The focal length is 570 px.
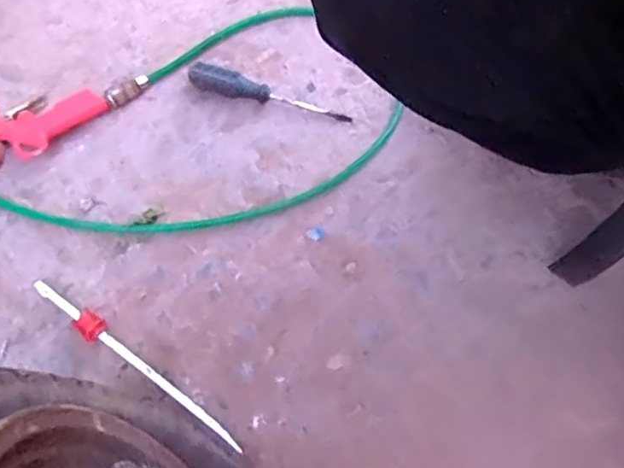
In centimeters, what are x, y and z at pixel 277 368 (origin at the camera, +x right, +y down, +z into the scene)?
(-3.4, 13.4, 56.7)

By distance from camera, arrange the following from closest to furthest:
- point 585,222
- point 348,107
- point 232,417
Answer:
point 232,417, point 585,222, point 348,107

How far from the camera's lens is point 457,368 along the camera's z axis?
57.0 cm

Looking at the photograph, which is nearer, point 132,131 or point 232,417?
point 232,417

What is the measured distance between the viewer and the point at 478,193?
2.052ft

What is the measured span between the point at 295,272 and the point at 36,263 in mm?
277

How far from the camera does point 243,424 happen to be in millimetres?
544

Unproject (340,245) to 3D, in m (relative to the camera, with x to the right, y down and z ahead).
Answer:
(0.030, 0.012, 0.609)

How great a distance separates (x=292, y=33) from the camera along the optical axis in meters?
0.698

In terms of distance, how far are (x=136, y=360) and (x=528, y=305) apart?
1.316 feet

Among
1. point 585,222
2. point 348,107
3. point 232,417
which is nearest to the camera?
point 232,417

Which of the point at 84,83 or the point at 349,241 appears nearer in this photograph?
the point at 349,241

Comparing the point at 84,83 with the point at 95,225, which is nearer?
the point at 95,225

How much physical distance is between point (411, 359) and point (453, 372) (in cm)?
4.3

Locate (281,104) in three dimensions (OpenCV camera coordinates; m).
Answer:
(-0.036, -0.151, 0.667)

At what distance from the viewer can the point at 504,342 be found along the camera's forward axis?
0.577 m

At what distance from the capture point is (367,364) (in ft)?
1.853

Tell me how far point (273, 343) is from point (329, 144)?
0.770 ft

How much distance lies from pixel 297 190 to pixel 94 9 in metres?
0.365

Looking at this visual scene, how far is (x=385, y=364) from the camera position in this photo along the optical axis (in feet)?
1.856

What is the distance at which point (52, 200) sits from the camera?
62.9 cm

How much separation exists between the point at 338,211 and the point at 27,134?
1.159ft

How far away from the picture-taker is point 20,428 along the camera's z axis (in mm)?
339
